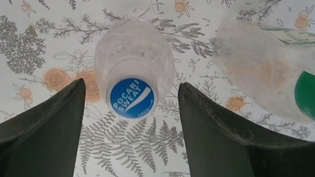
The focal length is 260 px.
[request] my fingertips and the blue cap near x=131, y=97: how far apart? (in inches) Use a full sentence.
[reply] The straight-line distance between the gripper tips and the blue cap near x=131, y=97 is 0.3in.
